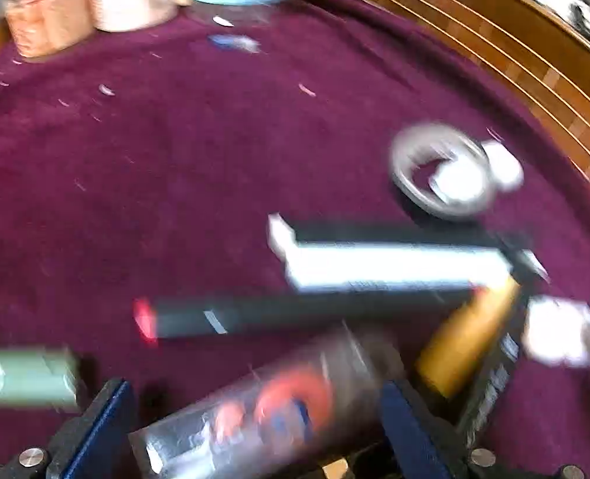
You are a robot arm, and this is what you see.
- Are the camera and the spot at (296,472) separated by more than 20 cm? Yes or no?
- no
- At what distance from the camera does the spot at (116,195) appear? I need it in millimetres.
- Approximately 161 mm.
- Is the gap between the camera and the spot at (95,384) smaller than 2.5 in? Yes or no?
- no
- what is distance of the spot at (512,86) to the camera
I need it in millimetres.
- 687 mm or so.
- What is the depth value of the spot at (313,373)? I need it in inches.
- Roughly 4.4 in.
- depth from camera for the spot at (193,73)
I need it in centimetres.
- 23.0 cm or so.
